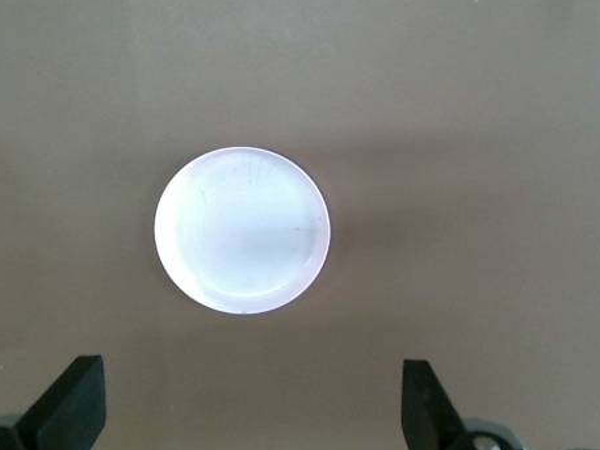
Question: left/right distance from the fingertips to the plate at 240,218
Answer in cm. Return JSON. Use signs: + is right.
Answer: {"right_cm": -4.1}

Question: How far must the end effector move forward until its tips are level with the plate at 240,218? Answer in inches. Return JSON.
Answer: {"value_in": 15.2}

